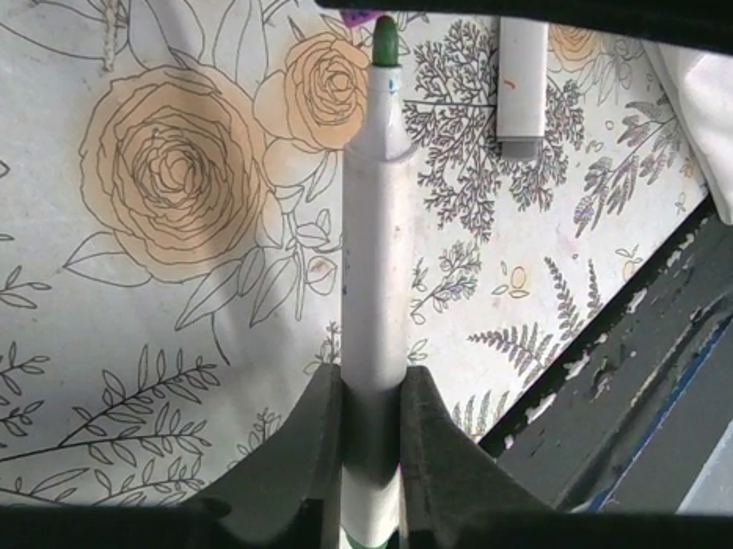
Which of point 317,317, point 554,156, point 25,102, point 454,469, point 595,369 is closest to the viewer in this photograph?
point 454,469

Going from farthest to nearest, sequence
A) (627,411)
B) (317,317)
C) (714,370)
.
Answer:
(714,370) > (627,411) > (317,317)

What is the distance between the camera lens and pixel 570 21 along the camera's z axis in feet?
0.26

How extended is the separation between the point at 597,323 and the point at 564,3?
0.19 meters

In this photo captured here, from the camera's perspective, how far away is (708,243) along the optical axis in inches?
12.14

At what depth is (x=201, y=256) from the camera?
5.42 inches

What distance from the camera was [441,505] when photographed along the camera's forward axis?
0.241 ft

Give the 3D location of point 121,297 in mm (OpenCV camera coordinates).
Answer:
(-46, 4, 127)

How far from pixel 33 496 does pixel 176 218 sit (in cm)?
5.7

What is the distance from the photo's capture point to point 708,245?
308 mm

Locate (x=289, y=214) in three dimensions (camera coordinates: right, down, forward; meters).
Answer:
(-0.017, -0.013, 0.151)

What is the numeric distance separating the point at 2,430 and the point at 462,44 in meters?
0.14

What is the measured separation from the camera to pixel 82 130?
0.393ft

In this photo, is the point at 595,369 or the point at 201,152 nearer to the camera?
the point at 201,152

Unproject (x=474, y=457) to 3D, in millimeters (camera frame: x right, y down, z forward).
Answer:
(15, 25, 91)

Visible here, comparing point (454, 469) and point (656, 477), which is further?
point (656, 477)

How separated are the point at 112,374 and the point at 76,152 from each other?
0.04 metres

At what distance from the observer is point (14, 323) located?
11.5 centimetres

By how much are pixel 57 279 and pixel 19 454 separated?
31mm

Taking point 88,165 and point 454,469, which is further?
point 88,165

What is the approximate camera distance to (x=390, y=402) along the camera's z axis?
0.12 meters

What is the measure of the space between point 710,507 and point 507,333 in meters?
0.22

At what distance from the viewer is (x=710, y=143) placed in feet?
0.86
